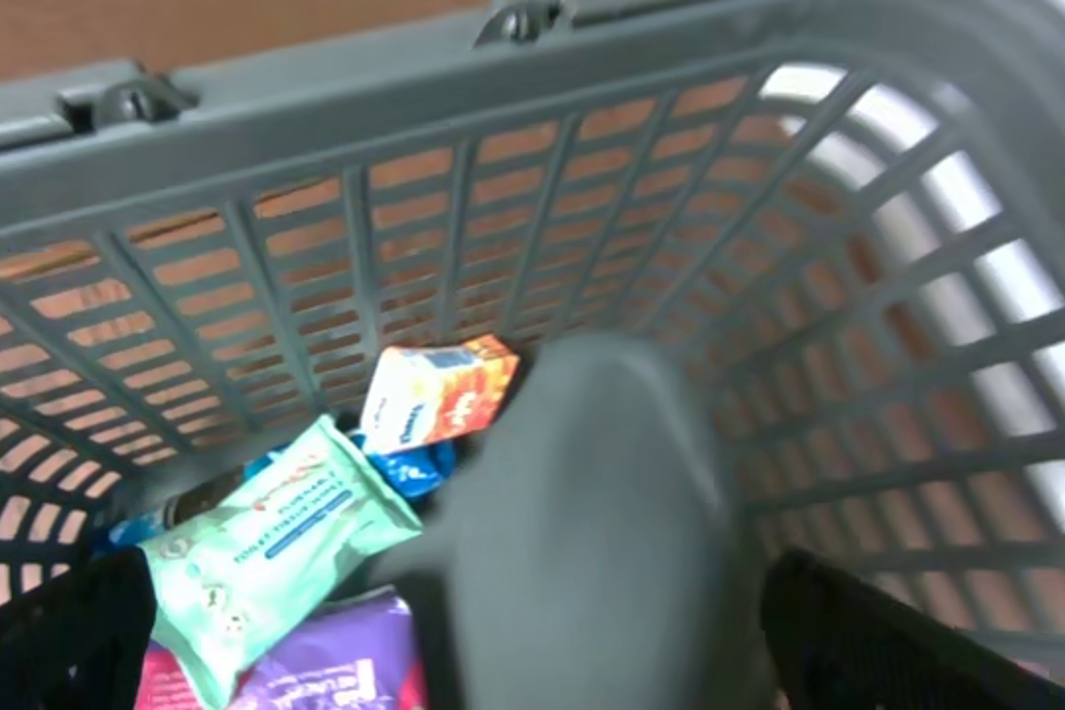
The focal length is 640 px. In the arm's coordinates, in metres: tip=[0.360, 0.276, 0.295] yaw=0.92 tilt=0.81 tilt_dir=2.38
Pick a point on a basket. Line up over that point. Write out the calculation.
Basket: pixel (409, 119)
Spot straight below the gripper: (395, 586)
Offset right in the picture ≈ -0.007 m (as if seen from straight overhead; perspective puts the point's pixel right of the landing spot)
Offset up in the picture ≈ 0.120 m
Picture right, in the arm's axes = (cos(yaw), sin(yaw)) = (cos(0.92), sin(0.92)) = (0.606, 0.796)
Picture up, in the arm's axes = (-sin(yaw), cos(yaw)) = (-0.796, 0.606)
Move = offset right · picture right + offset up · picture up = -0.007 · (0.606, 0.796) + 0.120 · (-0.796, 0.606) = (-0.100, 0.067) m
Goal = tip + move = (0.360, 0.276) + (-0.100, 0.067) = (0.260, 0.343) m
Distance to move = √((-0.100)² + 0.067²) = 0.120 m
Lined up to begin with (within 0.02 m)? 0.120 ≥ 0.02, so no
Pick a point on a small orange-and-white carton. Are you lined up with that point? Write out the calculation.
Small orange-and-white carton: pixel (434, 387)
Spot straight below the gripper: (395, 586)
Offset right in the picture ≈ 0.015 m
Offset up in the picture ≈ 0.092 m
Picture right, in the arm's axes = (cos(yaw), sin(yaw)) = (cos(0.92), sin(0.92)) = (0.606, 0.796)
Picture up, in the arm's axes = (-sin(yaw), cos(yaw)) = (-0.796, 0.606)
Move = offset right · picture right + offset up · picture up = 0.015 · (0.606, 0.796) + 0.092 · (-0.796, 0.606) = (-0.064, 0.068) m
Goal = tip + move = (0.360, 0.276) + (-0.064, 0.068) = (0.296, 0.344) m
Distance to move = √((-0.064)² + 0.068²) = 0.093 m
Lined up (within 0.02 m)? 0.093 ≥ 0.02, so no
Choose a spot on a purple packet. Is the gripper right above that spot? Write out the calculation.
Purple packet: pixel (336, 661)
Spot straight below the gripper: (395, 586)
Offset right in the picture ≈ -0.026 m
Offset up in the picture ≈ -0.032 m
Picture right, in the arm's axes = (cos(yaw), sin(yaw)) = (cos(0.92), sin(0.92)) = (0.606, 0.796)
Picture up, in the arm's axes = (-sin(yaw), cos(yaw)) = (-0.796, 0.606)
Move = offset right · picture right + offset up · picture up = -0.026 · (0.606, 0.796) + (-0.032) · (-0.796, 0.606) = (0.010, -0.040) m
Goal = tip + move = (0.360, 0.276) + (0.010, -0.040) = (0.370, 0.236) m
Distance to move = √(0.010² + (-0.040)²) = 0.041 m
Lined up (within 0.02 m)? 0.041 ≥ 0.02, so no
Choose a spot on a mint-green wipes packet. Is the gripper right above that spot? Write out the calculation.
Mint-green wipes packet: pixel (277, 537)
Spot straight below the gripper: (395, 586)
Offset right in the picture ≈ -0.056 m
Offset up in the picture ≈ 0.020 m
Picture right, in the arm's axes = (cos(yaw), sin(yaw)) = (cos(0.92), sin(0.92)) = (0.606, 0.796)
Picture up, in the arm's axes = (-sin(yaw), cos(yaw)) = (-0.796, 0.606)
Move = offset right · picture right + offset up · picture up = -0.056 · (0.606, 0.796) + 0.020 · (-0.796, 0.606) = (-0.050, -0.032) m
Goal = tip + move = (0.360, 0.276) + (-0.050, -0.032) = (0.310, 0.244) m
Distance to move = √((-0.050)² + (-0.032)²) = 0.059 m
Lined up (within 0.02 m)? 0.059 ≥ 0.02, so no
